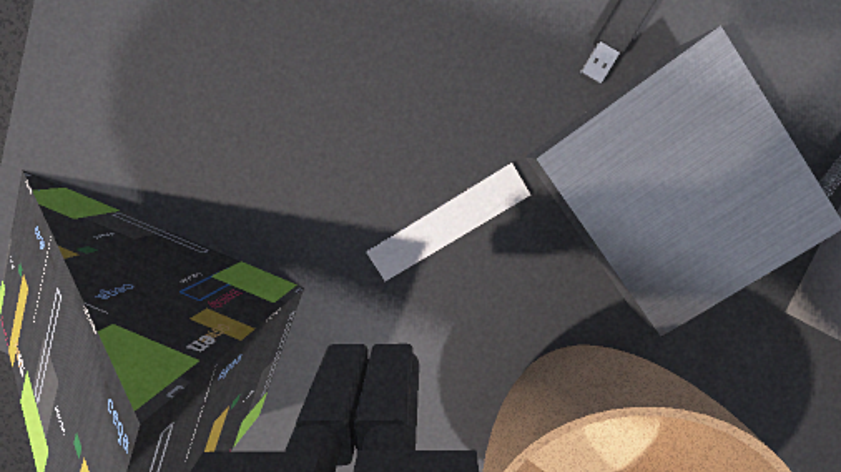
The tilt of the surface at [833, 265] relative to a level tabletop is 90 deg.
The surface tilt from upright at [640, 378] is 5 deg.
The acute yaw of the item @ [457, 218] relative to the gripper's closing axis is 31 deg.
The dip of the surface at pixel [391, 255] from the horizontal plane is 0 deg.
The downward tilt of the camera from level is 78 deg.
